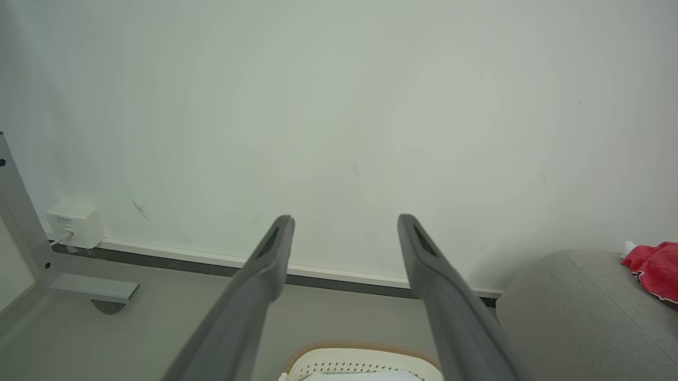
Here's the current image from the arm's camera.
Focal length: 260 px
Determine the distance from pixel (135, 67) to pixel (294, 264). Give it in cm. Round it. Digits only.
Answer:
54
Which is further off, pixel (393, 123) or pixel (356, 318)?
Answer:
pixel (356, 318)
From pixel (327, 52), how far is pixel (387, 14) in cm? Round it. Digits only.
Answer:
12
I want to know how far pixel (343, 360) is from the camera. Give it in cm. Round it. Digits only.
Answer:
46
What's the distance from my viewpoint to pixel (327, 52) in cm? Round it. Digits only.
Answer:
45
what depth is pixel (135, 67) at
Give it in cm. Round it. Digits only.
Answer:
45
